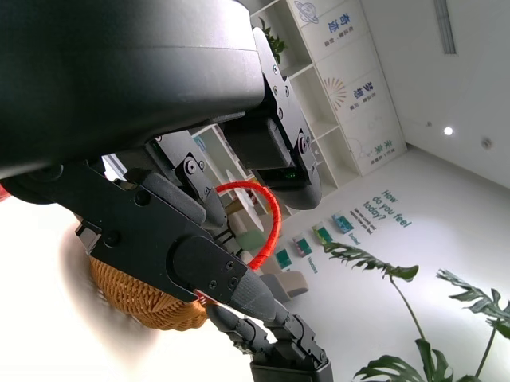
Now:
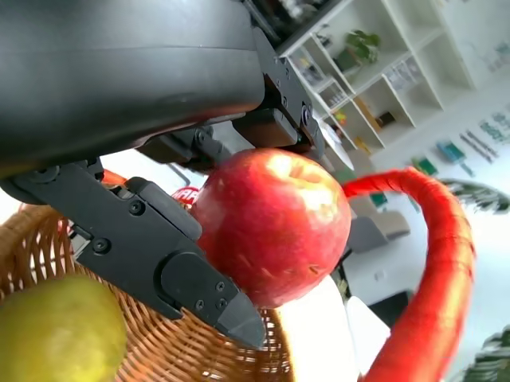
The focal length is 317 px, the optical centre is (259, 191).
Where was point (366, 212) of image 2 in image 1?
[272, 271]
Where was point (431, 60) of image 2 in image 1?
[330, 148]
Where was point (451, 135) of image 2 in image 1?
[343, 210]
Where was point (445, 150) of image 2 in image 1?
[338, 221]
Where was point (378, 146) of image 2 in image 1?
[285, 213]
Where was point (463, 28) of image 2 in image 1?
[352, 128]
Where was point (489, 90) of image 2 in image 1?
[370, 177]
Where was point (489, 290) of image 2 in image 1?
[367, 341]
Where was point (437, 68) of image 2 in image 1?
[334, 154]
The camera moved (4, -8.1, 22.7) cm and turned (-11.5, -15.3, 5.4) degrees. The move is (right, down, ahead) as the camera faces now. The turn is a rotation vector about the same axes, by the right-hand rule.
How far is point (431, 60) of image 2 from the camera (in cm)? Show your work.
Same point in image 1: (330, 148)
Lens distortion: small
With the camera's turn undone = (330, 148) rotated by (11.5, 15.3, -5.4) degrees = (426, 60)
Disparity in x = 426 - 431 = -5 px, too small to triangulate
Estimated depth ≈ 311.2 cm
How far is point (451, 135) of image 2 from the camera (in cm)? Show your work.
Same point in image 1: (343, 210)
Lens distortion: small
With the camera's turn undone = (343, 210) rotated by (11.5, 15.3, -5.4) degrees = (443, 131)
Disparity in x = 443 - 451 = -8 px, too small to triangulate
Estimated depth ≈ 304.1 cm
